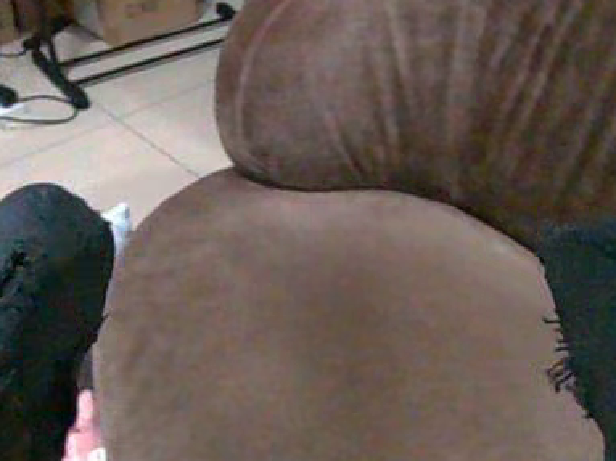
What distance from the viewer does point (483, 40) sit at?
29.18 inches

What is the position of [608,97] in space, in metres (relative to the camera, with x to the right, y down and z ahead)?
(0.302, -0.135, 0.662)

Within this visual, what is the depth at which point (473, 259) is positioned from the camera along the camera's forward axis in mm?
748

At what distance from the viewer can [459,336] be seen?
645 millimetres

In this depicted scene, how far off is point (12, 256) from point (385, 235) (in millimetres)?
702

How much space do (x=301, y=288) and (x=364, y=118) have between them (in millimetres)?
249

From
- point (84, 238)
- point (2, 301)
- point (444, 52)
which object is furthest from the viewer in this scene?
point (444, 52)

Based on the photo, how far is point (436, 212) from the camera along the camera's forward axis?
0.824 metres

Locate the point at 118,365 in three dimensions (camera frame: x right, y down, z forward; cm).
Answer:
(-18.2, 12.9, 63.3)

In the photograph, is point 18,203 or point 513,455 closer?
point 18,203

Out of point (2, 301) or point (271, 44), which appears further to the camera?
point (271, 44)

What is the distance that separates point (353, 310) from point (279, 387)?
116 millimetres

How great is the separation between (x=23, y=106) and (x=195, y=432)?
1461mm

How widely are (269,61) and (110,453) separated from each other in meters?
0.456

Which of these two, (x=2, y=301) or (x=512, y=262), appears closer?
(x=2, y=301)

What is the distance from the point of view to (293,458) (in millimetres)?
537

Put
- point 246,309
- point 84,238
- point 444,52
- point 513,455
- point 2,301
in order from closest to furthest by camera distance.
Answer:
point 2,301 < point 84,238 < point 513,455 < point 246,309 < point 444,52

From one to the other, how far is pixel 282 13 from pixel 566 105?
1.099 ft

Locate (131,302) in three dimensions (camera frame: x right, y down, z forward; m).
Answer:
(-0.185, 0.075, 0.685)

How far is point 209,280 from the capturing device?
2.244ft

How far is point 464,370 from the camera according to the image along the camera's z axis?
61.2 cm

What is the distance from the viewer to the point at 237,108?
31.63 inches

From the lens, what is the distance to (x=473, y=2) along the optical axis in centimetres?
74.0
